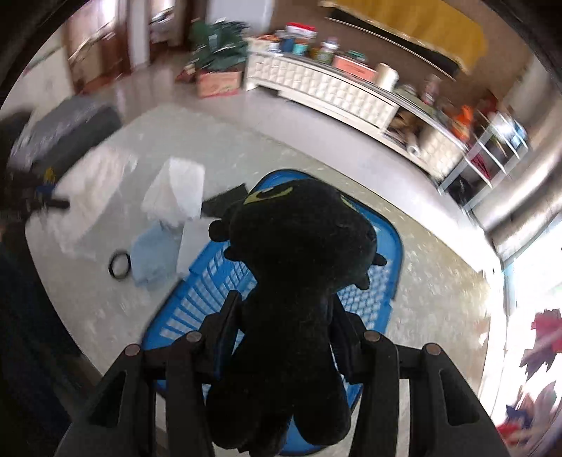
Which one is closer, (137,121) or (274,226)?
(274,226)

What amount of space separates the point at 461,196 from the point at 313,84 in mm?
1433

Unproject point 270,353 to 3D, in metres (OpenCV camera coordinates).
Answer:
(-0.005, 0.043, 0.075)

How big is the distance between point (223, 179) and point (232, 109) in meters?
1.181

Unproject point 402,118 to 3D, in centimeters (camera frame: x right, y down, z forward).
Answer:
(91.5, -93.6, 125.4)

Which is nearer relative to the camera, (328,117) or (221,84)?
(221,84)

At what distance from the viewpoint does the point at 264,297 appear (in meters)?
0.093

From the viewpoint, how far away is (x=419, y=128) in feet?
4.228

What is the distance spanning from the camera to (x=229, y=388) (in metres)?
0.063

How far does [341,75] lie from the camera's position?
41.52 inches

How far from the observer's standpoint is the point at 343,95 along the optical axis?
1176mm

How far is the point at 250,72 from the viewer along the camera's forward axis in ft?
4.136

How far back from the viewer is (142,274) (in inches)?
10.53

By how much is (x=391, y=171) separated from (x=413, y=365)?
1.463 meters

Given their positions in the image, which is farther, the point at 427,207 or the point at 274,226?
the point at 427,207

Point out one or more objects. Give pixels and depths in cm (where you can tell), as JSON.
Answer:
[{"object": "blue basket", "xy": [217, 274]}, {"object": "light blue cloth", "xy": [151, 252], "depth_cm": 28.6}, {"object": "black ring", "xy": [119, 265]}, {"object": "white folded cloth", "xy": [175, 189], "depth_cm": 34.9}, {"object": "black plush toy", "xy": [298, 252], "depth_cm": 9.4}]

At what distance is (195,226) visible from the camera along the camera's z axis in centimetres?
32.2

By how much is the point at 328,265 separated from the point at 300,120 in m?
1.475
